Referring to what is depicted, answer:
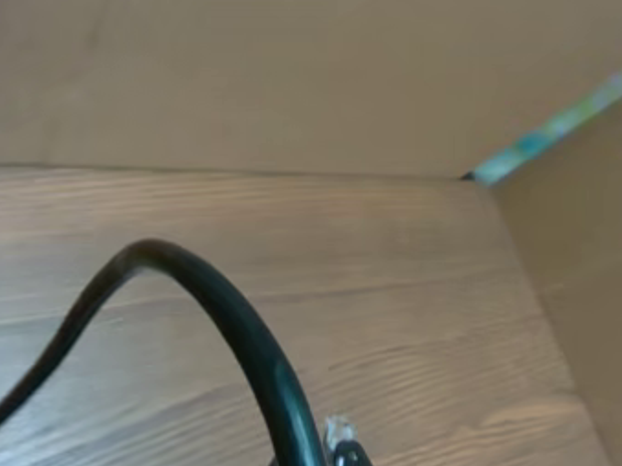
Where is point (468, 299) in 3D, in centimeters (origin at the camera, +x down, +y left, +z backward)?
(10.2, -24.0, -89.6)

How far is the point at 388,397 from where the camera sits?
2.372 feet

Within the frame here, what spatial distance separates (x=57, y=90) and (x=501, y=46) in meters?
0.473

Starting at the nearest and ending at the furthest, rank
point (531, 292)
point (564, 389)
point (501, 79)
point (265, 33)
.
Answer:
point (265, 33), point (501, 79), point (564, 389), point (531, 292)

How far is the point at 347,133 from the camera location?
2.493 feet

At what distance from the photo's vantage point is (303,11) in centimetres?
53.2

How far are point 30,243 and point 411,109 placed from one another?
18.19 inches

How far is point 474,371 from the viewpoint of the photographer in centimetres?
82.9

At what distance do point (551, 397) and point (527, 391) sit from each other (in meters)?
0.057

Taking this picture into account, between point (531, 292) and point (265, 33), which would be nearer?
point (265, 33)

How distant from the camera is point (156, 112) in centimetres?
60.0

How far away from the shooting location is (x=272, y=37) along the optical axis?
0.550 meters

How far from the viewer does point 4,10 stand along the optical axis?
43.8cm

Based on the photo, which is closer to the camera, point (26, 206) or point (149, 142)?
point (26, 206)

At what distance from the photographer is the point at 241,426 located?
0.601m

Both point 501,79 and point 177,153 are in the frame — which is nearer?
point 177,153

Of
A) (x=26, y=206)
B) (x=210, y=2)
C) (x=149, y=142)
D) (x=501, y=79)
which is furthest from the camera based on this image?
(x=501, y=79)

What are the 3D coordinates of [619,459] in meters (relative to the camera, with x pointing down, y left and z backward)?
(0.355, -0.482, -0.898)

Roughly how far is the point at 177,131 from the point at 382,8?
24.5cm

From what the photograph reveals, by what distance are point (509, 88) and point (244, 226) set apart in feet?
1.282

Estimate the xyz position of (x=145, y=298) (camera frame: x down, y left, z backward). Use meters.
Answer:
(0.067, 0.168, -0.610)

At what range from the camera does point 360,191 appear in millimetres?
875

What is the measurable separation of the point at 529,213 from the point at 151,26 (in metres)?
0.737
